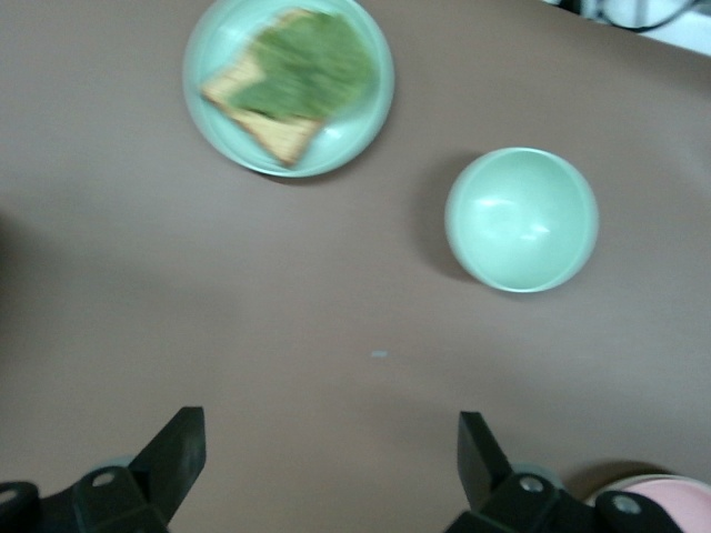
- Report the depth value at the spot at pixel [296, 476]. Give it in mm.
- 451 millimetres.
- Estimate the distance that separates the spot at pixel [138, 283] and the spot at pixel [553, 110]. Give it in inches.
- 18.7 inches.
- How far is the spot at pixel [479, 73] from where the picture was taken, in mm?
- 454 millimetres.
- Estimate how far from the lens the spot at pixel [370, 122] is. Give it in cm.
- 43.9 centimetres.
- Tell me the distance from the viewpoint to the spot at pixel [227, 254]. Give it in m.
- 0.451 metres.
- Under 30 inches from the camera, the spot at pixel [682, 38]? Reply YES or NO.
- YES.
